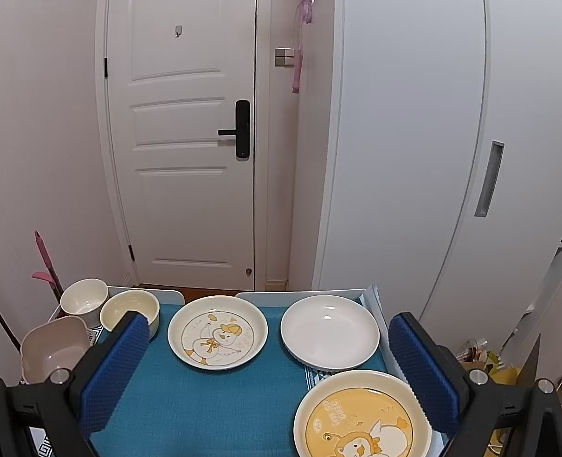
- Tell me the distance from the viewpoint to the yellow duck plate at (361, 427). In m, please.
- 0.320 meters
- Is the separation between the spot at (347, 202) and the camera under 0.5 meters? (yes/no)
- No
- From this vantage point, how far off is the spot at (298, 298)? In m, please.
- 0.553 meters
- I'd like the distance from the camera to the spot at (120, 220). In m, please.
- 1.407 meters
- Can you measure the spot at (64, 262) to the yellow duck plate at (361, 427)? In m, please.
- 1.223 meters
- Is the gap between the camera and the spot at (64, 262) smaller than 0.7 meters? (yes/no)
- No
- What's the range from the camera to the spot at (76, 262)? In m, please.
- 1.045 meters
